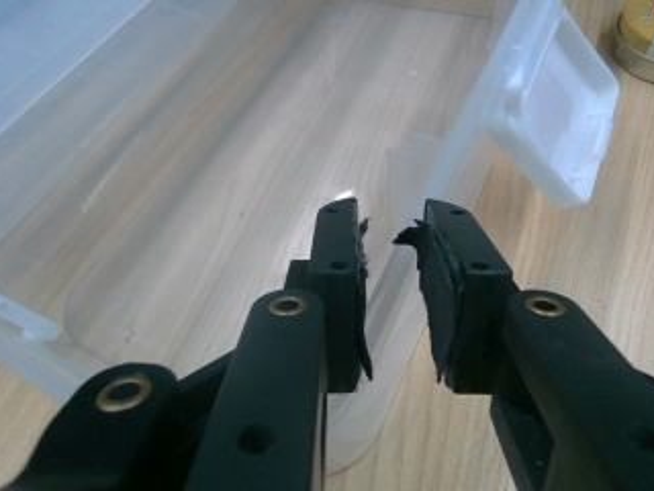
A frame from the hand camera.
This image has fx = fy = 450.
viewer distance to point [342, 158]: 25.8 centimetres.
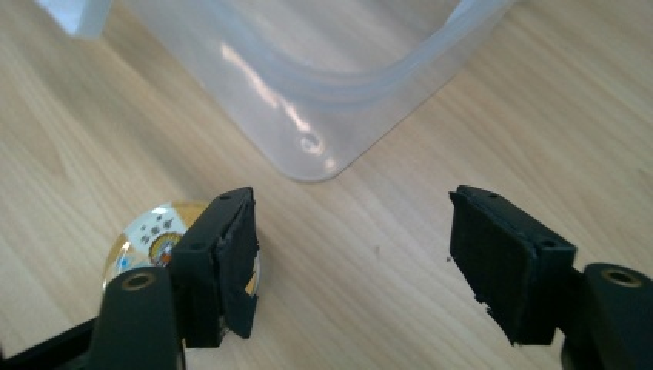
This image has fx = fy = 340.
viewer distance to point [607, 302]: 5.8 centimetres.
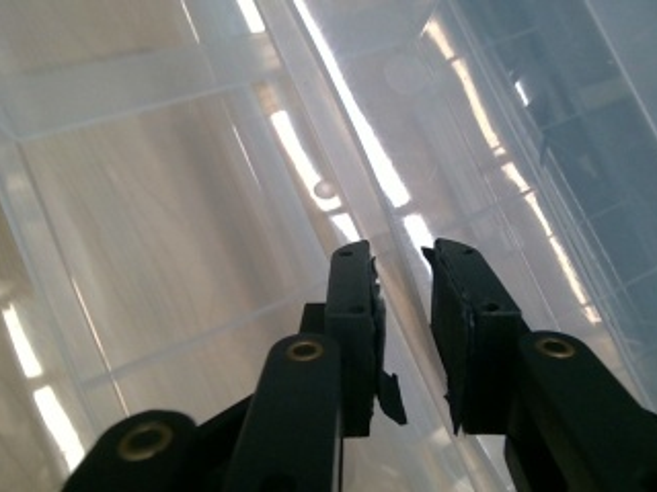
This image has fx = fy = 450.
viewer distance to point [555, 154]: 33.8 centimetres.
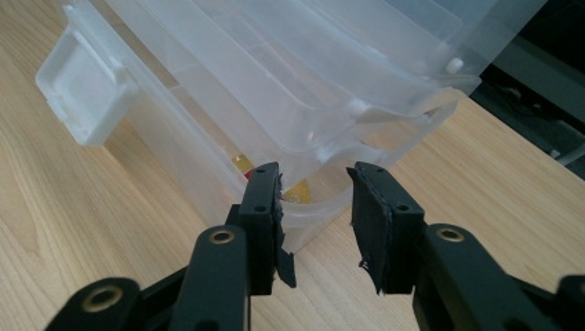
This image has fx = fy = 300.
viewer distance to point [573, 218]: 32.6 centimetres.
